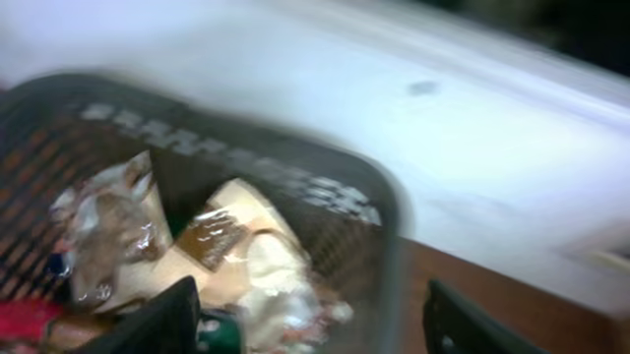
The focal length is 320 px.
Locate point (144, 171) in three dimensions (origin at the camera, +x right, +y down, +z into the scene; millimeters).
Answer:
(-205, -6, 389)

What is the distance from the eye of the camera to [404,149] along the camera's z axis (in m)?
0.47

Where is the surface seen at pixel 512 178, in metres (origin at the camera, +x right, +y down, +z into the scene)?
(0.283, 0.003, 0.448)

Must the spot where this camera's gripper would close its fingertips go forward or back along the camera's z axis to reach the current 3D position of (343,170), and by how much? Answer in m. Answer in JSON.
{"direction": "forward", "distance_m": 0.275}

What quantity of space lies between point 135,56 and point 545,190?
0.64 meters

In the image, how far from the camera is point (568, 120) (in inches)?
14.31

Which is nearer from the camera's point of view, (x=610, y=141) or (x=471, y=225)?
(x=610, y=141)

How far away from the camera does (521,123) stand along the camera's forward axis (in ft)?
1.25

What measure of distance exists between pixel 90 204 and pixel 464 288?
631mm

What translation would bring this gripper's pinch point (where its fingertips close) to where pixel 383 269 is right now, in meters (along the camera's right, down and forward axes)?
(0.070, 0.057, 0.217)

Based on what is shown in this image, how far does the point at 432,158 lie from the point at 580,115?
17.2 centimetres

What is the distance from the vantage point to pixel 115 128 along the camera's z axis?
40.9 centimetres

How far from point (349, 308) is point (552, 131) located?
319 millimetres

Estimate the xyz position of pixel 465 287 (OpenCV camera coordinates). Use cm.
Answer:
(29.3, 21.4, 60.8)

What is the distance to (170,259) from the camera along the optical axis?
1.229ft

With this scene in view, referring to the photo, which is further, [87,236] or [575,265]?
[575,265]

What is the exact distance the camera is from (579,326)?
0.61 metres

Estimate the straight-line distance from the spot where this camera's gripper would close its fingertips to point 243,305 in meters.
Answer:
0.32

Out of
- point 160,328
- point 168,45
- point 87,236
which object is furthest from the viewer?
point 168,45

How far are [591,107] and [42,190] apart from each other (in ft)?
2.10

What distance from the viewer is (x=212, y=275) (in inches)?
15.05

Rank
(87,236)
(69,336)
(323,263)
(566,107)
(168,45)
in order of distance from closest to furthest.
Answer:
(69,336) → (566,107) → (87,236) → (168,45) → (323,263)

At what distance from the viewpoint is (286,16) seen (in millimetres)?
364

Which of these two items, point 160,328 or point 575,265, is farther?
point 575,265

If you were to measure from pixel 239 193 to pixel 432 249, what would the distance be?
42.0 cm

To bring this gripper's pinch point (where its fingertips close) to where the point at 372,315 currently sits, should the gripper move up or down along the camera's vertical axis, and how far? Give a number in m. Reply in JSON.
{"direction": "down", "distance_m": 0.094}

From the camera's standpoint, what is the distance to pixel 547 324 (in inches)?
23.71
